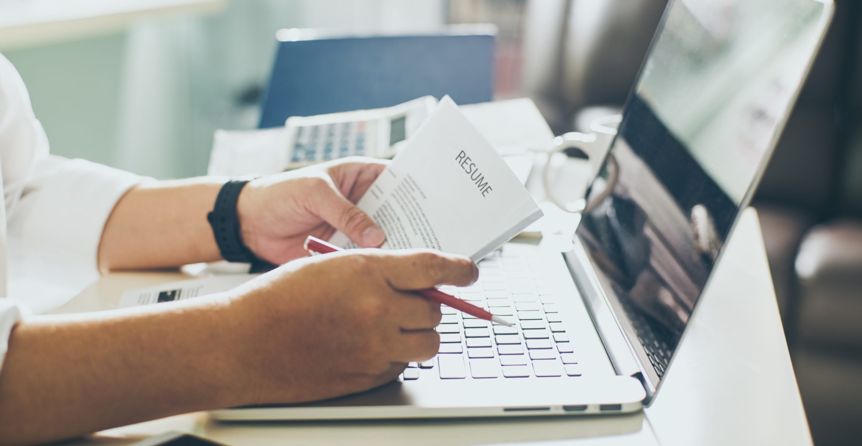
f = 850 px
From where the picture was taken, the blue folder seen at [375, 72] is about 109 centimeters away.
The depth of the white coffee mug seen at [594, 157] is 80 centimeters.
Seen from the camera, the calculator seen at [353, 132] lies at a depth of 90 centimeters.
